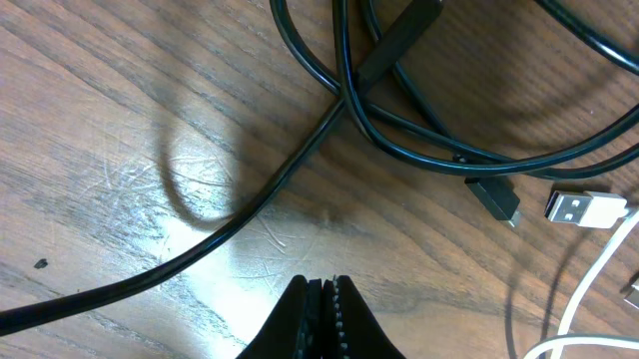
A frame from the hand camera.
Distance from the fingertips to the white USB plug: 11.2 centimeters.
